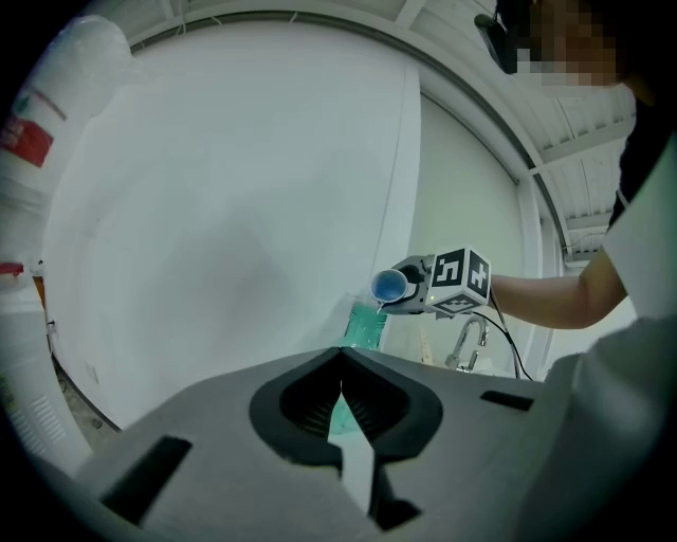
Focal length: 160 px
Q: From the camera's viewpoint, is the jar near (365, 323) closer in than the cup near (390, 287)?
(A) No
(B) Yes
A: B
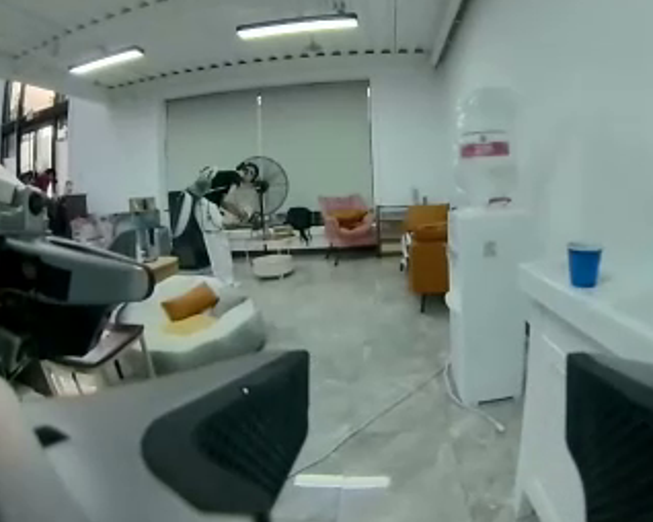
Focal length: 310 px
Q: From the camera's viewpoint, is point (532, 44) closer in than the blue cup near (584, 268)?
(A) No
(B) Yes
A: A
